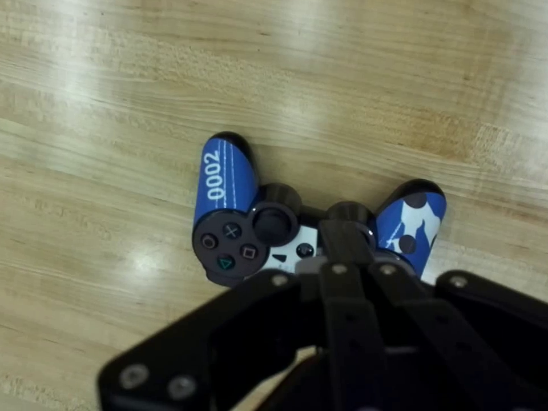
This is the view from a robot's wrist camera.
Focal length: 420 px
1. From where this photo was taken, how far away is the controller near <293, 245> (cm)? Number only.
25.2
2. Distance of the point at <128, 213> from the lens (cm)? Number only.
30.5
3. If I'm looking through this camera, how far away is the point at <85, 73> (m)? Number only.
0.280
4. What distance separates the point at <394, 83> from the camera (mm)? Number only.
260
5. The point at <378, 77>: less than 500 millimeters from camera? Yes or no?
Yes
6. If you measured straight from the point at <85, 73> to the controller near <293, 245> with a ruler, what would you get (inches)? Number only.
7.1
